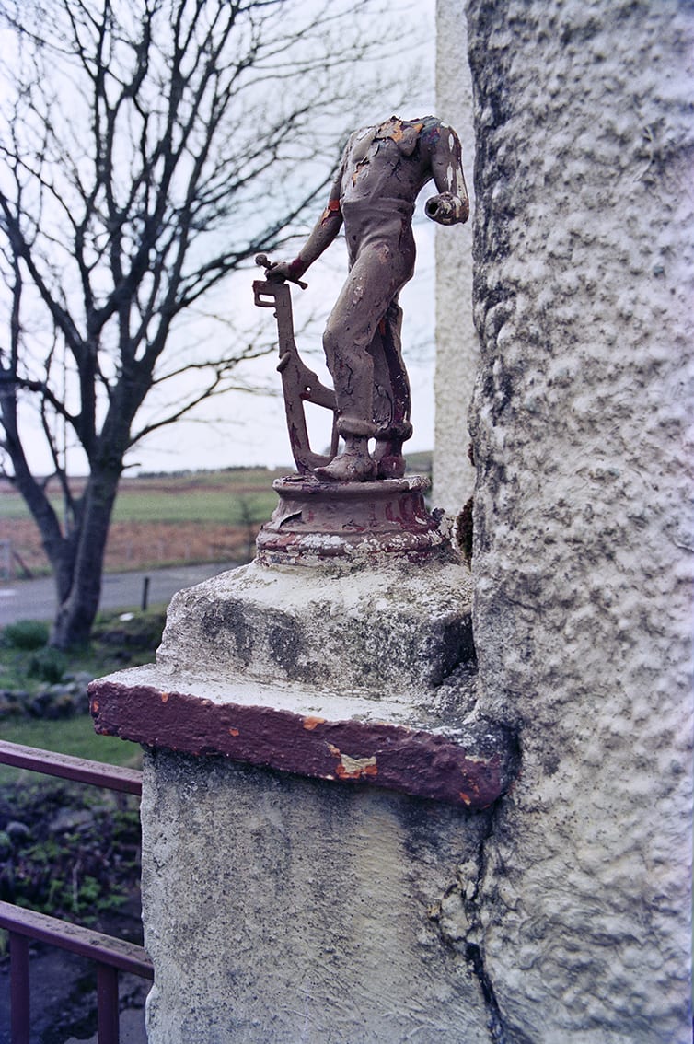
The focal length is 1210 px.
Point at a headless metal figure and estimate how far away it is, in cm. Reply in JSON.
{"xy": [379, 279], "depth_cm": 139.3}
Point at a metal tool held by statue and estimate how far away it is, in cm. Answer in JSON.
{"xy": [296, 375], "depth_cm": 150.9}
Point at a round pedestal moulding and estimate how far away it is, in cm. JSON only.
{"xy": [349, 521], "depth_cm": 140.7}
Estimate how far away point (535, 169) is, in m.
1.169
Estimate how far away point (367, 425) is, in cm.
142.6
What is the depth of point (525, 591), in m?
1.198
